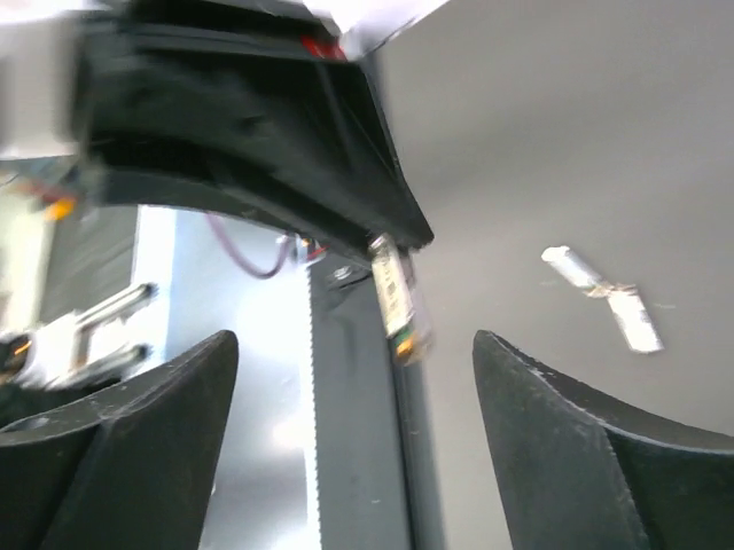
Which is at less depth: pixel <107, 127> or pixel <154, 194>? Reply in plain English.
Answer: Of pixel <107, 127> and pixel <154, 194>, the shallower in depth is pixel <107, 127>.
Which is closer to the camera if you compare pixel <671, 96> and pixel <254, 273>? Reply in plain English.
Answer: Of pixel <671, 96> and pixel <254, 273>, the shallower in depth is pixel <671, 96>.
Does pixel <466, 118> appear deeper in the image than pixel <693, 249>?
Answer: Yes.
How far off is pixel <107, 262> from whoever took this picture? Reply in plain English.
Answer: Measured from the camera, pixel <107, 262> is 293.5 centimeters away.
